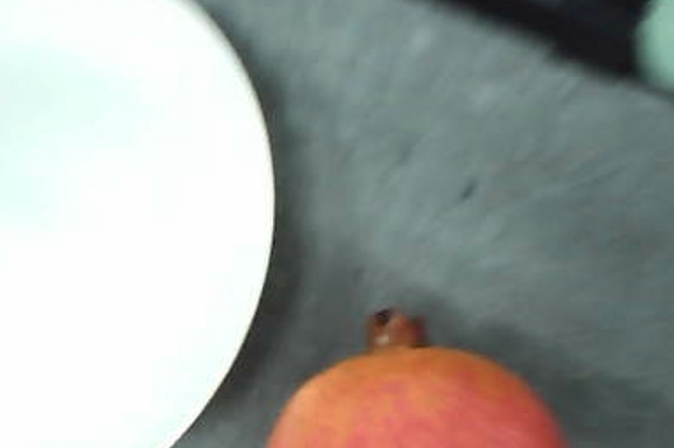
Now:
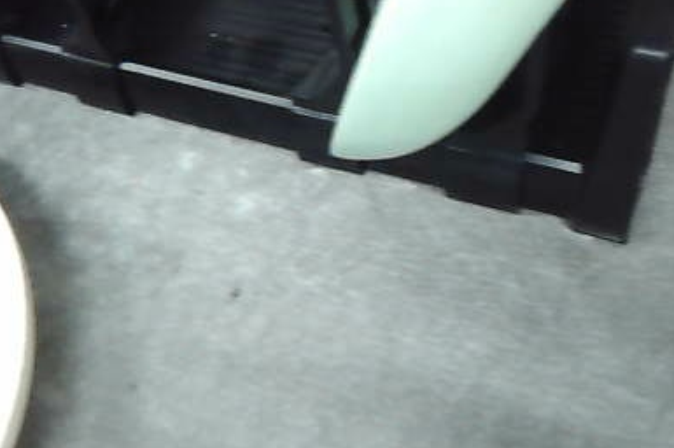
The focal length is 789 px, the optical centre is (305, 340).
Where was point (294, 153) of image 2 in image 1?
[549, 44]
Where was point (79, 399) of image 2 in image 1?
[300, 278]
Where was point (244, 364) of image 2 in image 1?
[475, 266]
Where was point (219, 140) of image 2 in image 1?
[460, 20]
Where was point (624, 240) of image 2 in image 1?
out of view
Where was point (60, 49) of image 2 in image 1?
out of view
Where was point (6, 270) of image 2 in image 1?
[243, 139]
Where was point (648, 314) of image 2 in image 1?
out of view
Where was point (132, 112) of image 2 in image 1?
out of view
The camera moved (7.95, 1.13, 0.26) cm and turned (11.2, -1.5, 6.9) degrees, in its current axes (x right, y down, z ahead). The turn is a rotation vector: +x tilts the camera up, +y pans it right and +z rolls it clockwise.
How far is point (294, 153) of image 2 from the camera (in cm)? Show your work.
In image 1: (549, 44)
Lens distortion: small
Corrected for the turn = (549, 44) rotated by (-11.2, 1.5, -6.9) degrees = (531, 181)
Shift in x = 531 − 294 = 237 px
Pixels from centre = 531 − 305 = 226 px
Depth = (focal length × move right − pixels from centre × move ahead) / shift = (789 × 7.95 − 226 × 0.26) / 237 = (6272.55 − 58.76) / 237 = 6213.79 / 237 = 26.2 cm
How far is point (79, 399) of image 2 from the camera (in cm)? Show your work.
In image 1: (300, 278)
Lens distortion: small
Corrected for the turn = (300, 278) rotated by (-11.2, 1.5, -6.9) degrees = (323, 432)
Shift in x = 323 − 79 = 244 px
Pixels from centre = 323 − 305 = 18 px
Depth = (focal length × move right − pixels from centre × move ahead) / shift = (789 × 7.95 − 18 × 0.26) / 244 = (6272.55 − 4.68) / 244 = 6267.87 / 244 = 25.7 cm
